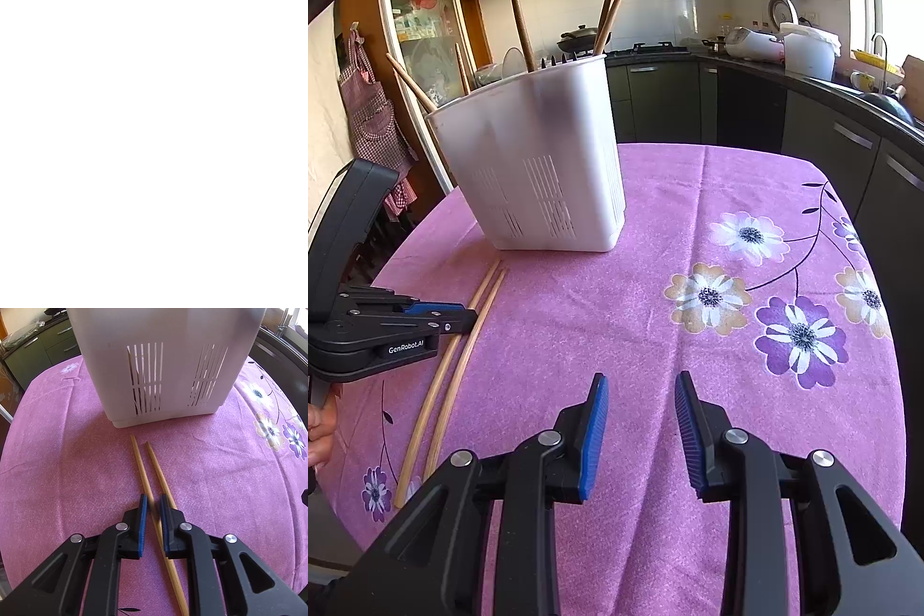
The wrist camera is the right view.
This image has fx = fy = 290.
Tell me the distance between the round table located at 759,199 and the chopsticks located at 468,349. Round it. Tell me briefly. Looks like 12 inches.
Tell me the distance from the camera to point 425,249. Round it. Tell me briefly. 13 inches from the camera.
Measure the straight-line distance from the holder located at 541,171 to point 502,191. Round it. Tell me briefly. Roughly 2 inches in a straight line.
How far off is the chopsticks located at 468,349 from whoever took this picture? Round it. Tell me briefly. 8 inches or so.
Check whether the round table located at 759,199 lies at a greater depth than the holder located at 541,171. yes
Report the depth value at point 777,217. Round it. Tell me briefly. Looks like 10 inches.
How far away does point 683,127 sit from the point where this was shot? Round it. Tell me briefly. 58 inches from the camera.
what is distance of point 588,344 to the camera
Round it. Answer in a sentence. It's 8 inches away.
